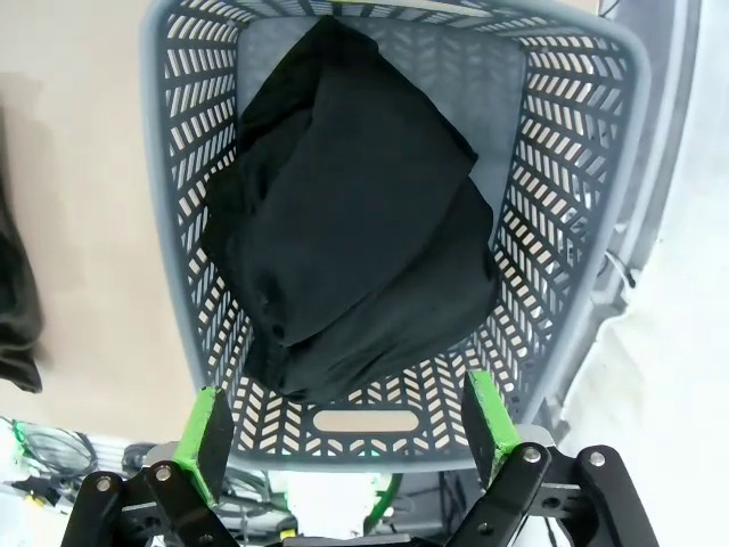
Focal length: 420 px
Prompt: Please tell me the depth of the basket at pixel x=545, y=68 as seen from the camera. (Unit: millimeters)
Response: Around 230 mm.

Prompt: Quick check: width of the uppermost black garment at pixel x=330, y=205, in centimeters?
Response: Around 15 cm across.

